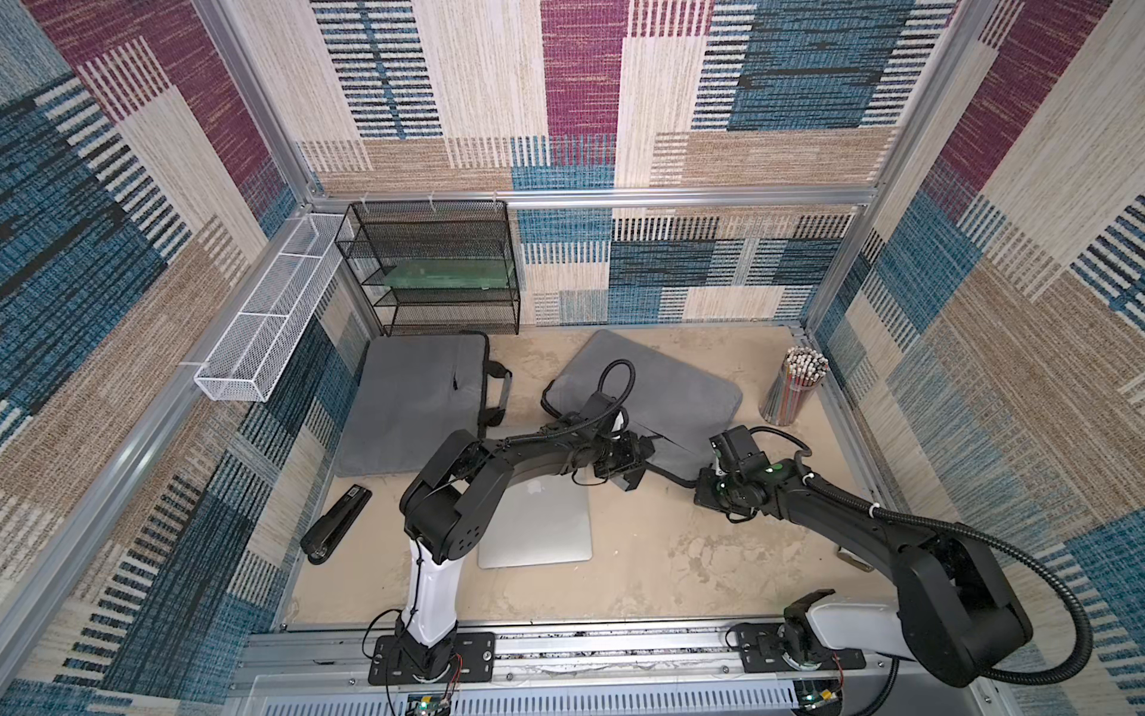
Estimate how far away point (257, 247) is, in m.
0.812
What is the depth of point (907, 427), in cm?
91.8
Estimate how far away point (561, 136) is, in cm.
87.5
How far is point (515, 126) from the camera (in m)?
0.854
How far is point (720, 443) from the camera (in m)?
0.737
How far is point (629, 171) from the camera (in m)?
0.937
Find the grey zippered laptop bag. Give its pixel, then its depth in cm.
(412, 394), 107.4 cm
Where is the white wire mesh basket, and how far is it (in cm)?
(240, 366), 71.1 cm
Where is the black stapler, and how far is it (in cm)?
(321, 540), 84.6 cm
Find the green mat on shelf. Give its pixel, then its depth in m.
(496, 274), 0.946 m
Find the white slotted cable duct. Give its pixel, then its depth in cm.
(726, 698), 71.9 cm
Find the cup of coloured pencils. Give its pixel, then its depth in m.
(802, 370), 0.902 m
